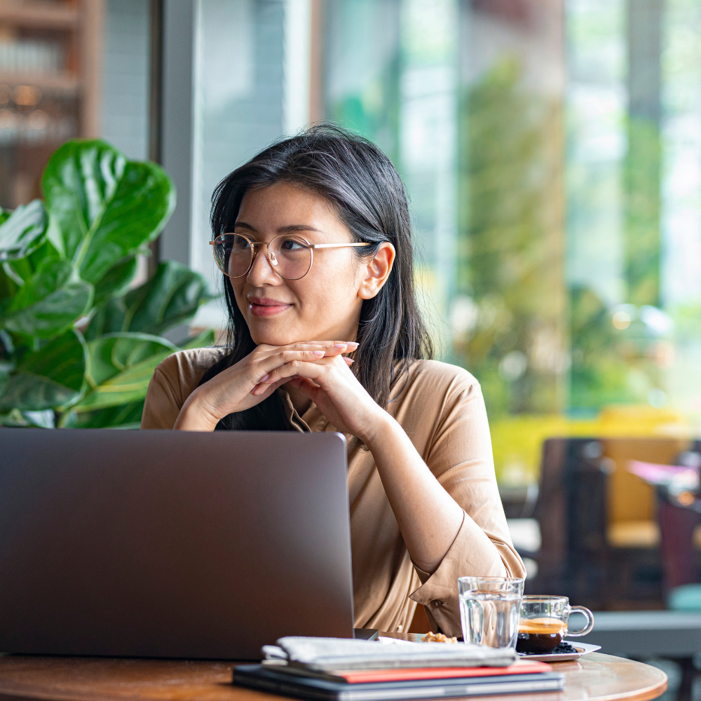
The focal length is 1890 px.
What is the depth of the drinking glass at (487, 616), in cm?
184.5
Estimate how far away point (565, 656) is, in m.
1.901
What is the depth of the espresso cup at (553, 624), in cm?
192.8
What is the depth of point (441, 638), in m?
1.907
